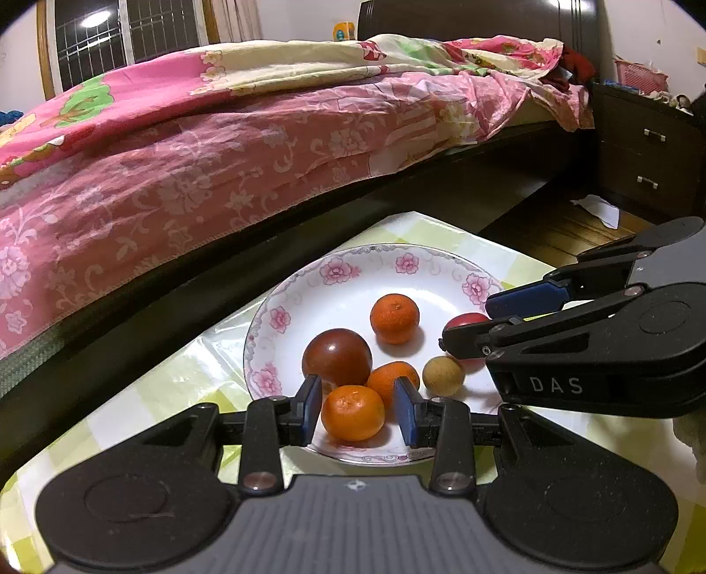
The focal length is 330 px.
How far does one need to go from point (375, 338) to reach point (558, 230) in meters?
0.895

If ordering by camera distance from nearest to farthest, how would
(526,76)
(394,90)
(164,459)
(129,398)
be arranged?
(164,459) < (129,398) < (394,90) < (526,76)

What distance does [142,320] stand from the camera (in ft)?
0.710

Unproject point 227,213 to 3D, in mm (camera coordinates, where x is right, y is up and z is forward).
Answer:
(-106, 76, 249)

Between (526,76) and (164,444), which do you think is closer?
(164,444)

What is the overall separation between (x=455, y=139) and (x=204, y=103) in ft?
1.050

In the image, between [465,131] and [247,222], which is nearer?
[247,222]

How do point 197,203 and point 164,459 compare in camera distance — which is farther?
point 197,203

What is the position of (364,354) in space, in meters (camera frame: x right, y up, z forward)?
(0.005, -0.027, 0.188)

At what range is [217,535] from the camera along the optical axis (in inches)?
1.69

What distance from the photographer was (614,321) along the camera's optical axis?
0.077 m

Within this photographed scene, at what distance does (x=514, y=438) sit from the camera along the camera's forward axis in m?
0.074

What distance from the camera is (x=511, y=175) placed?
0.548m

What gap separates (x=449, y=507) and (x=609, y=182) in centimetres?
141.5

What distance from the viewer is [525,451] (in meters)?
0.066

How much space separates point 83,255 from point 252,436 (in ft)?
0.677

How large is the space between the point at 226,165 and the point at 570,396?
0.265 m

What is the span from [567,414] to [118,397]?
327mm

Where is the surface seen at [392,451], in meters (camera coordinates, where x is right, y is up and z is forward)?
(0.019, -0.073, 0.155)

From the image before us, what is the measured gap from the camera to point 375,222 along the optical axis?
34.8 cm

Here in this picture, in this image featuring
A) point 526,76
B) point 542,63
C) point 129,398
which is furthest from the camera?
point 542,63

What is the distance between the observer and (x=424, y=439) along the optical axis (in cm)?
10.1

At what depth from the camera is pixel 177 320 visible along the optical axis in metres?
0.238
